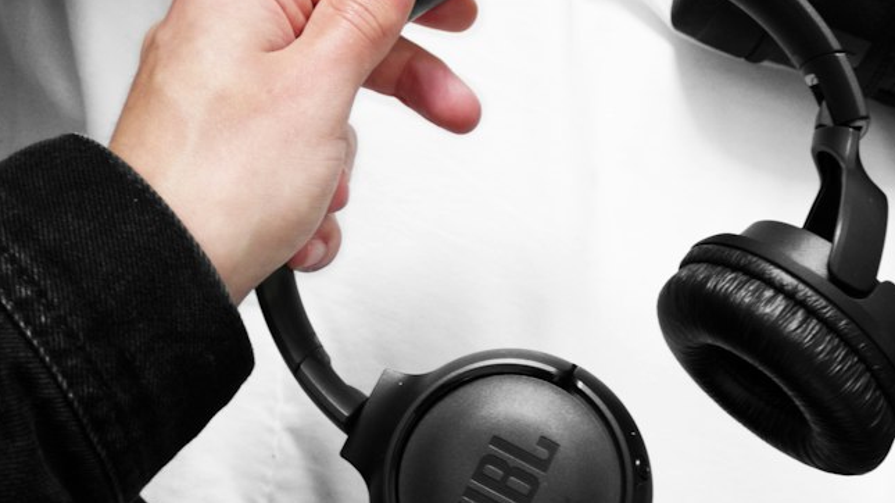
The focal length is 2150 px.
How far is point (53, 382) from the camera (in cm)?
49.4
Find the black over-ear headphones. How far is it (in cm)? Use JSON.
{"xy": [731, 316], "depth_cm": 53.9}
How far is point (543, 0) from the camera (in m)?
0.678
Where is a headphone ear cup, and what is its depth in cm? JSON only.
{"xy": [783, 357], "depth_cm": 53.3}
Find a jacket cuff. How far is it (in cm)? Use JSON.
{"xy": [99, 296], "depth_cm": 49.8}
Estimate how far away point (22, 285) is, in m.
0.494
